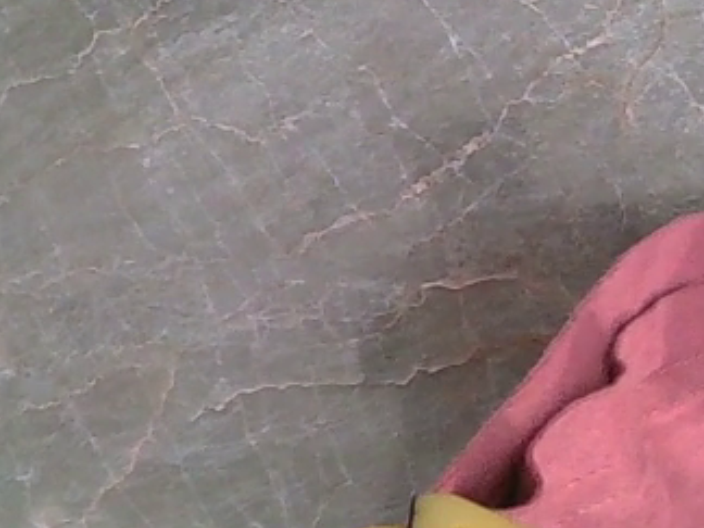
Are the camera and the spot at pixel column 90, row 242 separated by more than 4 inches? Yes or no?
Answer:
yes
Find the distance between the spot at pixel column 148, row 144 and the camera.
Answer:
Depth: 22.3 centimetres.
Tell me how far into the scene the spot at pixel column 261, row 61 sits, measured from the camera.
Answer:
The depth is 21.7 centimetres.
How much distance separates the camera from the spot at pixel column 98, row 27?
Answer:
The depth is 22.1 centimetres.
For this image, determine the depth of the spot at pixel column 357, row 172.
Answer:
It's about 21.7 centimetres away.
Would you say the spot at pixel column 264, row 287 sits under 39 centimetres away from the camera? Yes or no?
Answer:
yes
